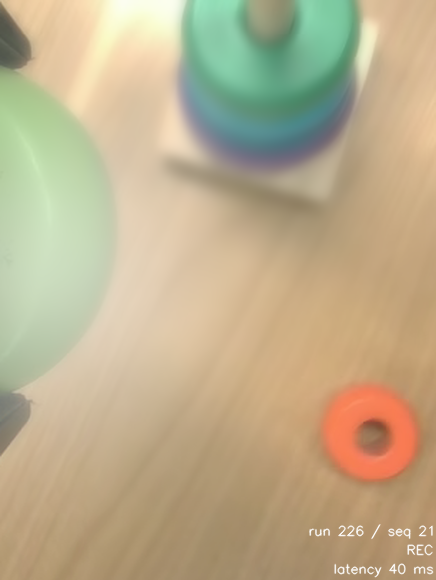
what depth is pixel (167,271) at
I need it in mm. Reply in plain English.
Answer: 279 mm from the camera.
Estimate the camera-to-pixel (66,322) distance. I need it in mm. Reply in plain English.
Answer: Pixel (66,322) sits about 81 mm away.
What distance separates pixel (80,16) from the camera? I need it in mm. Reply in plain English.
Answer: Maybe 269 mm.
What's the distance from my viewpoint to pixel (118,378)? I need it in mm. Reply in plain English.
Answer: Pixel (118,378) sits about 287 mm away.
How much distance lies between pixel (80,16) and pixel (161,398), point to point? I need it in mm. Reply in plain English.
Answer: 200 mm
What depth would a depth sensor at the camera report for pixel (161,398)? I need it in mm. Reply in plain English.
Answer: 286 mm from the camera.
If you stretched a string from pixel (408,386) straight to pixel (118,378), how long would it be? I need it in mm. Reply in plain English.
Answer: Estimated: 143 mm.
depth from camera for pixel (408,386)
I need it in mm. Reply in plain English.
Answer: 274 mm from the camera.
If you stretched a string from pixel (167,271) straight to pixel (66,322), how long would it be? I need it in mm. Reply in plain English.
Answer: My estimate is 198 mm.
